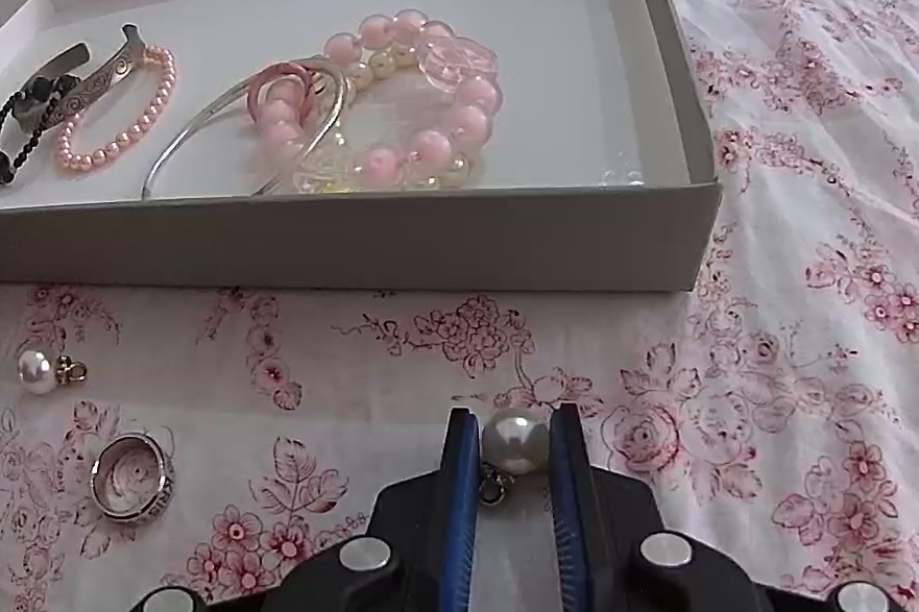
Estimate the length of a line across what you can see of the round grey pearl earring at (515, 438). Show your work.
Physical size ≈ 1.3 cm
Edges: (515, 409), (515, 475)
Size in pixels = 475 - 409 = 66 px
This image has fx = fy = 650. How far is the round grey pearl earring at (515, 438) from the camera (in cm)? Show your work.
Depth = focal length × physical size / size in pixels = 650 × 1.3 / 66 = 12.8 cm
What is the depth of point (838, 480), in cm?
11.7
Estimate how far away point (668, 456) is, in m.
0.12
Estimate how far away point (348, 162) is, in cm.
15.8
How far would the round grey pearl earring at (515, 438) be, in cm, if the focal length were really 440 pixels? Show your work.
Depth = focal length × physical size / size in pixels = 440 × 1.3 / 66 = 8.7 cm
